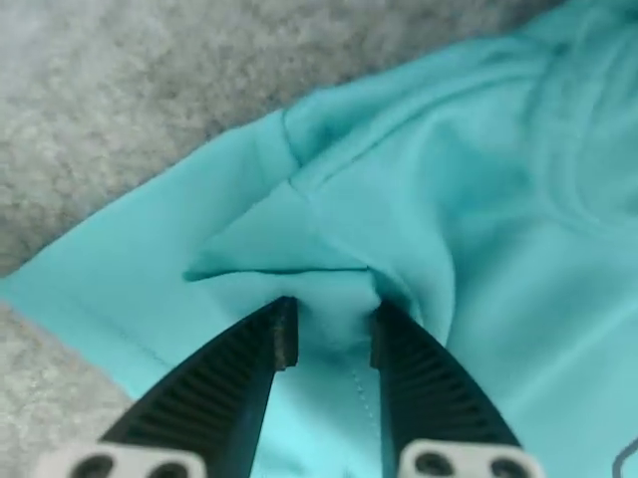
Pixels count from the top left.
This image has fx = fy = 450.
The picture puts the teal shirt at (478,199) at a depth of 101 millimeters.
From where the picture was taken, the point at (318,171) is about 96 millimeters away.
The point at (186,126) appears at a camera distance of 99 millimeters.
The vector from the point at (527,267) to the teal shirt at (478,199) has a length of 21 millimeters.
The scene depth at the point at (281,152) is 98 millimeters.
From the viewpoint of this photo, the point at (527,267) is 106 millimeters away.
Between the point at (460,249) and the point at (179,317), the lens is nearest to the point at (460,249).
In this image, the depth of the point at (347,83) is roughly 91 millimeters.
